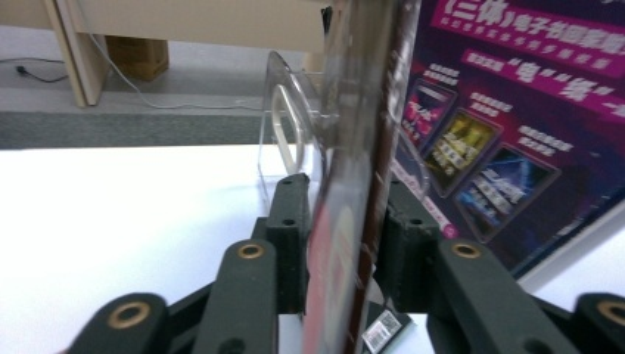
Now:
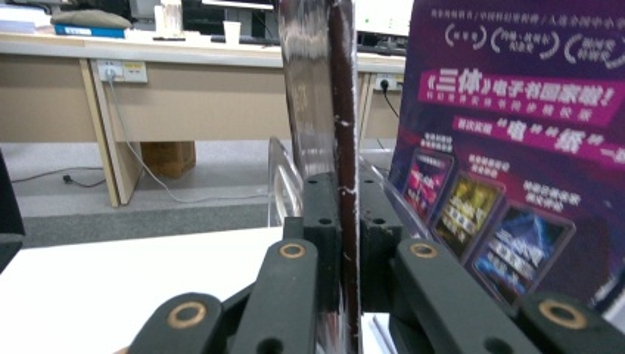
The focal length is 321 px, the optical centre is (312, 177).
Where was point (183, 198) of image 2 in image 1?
[157, 103]
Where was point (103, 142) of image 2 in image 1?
[61, 31]
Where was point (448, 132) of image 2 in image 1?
[456, 64]
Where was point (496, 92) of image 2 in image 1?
[516, 27]
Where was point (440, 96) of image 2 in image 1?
[455, 24]
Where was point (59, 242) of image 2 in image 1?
[24, 140]
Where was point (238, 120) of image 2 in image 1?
[217, 20]
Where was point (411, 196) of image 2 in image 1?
[406, 127]
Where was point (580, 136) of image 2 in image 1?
[589, 86]
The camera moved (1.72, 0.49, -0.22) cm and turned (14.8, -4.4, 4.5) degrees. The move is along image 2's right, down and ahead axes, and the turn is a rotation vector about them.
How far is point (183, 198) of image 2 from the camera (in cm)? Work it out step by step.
Match in image 1: (157, 103)
Lens distortion: small
With the camera's turn undone = (157, 103) rotated by (-14.8, 4.4, -4.5) degrees = (187, 199)
Disparity in x = 187 - 183 = 4 px, too small to triangulate
Estimated depth: about 165.5 cm
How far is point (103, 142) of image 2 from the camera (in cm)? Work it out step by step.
Match in image 1: (61, 31)
Lens distortion: small
With the camera's turn undone = (61, 31) rotated by (-14.8, 4.4, -4.5) degrees = (107, 144)
Disparity in x = 107 - 103 = 4 px, too small to triangulate
Estimated depth: about 137.8 cm
